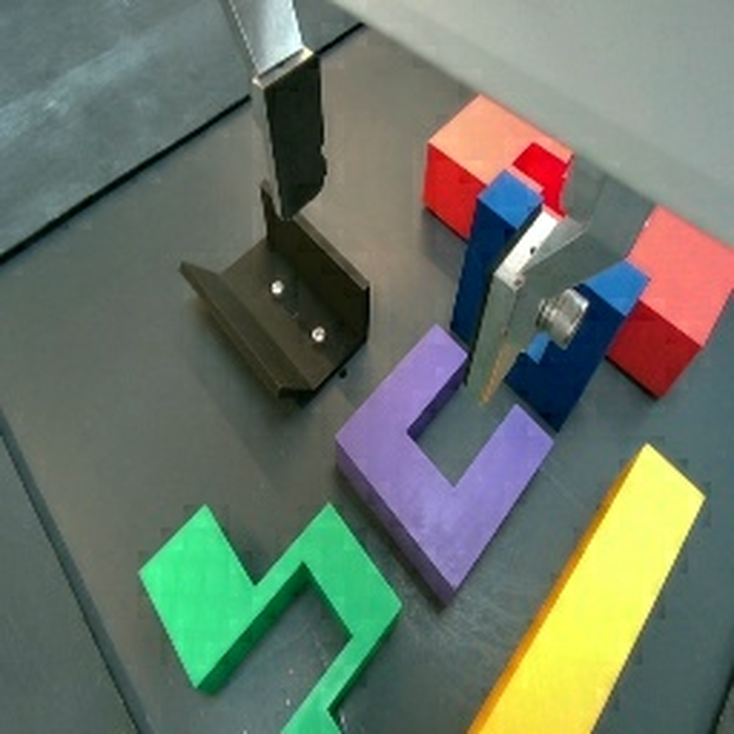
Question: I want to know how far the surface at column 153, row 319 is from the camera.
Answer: 0.363 meters

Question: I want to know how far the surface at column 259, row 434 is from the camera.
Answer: 0.319 meters

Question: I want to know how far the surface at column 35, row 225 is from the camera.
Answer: 0.394 meters

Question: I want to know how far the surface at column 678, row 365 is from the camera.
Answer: 0.302 meters

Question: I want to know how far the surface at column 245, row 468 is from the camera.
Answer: 0.307 meters

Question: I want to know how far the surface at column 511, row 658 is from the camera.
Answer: 0.256 meters

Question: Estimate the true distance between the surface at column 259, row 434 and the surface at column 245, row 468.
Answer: 0.021 meters

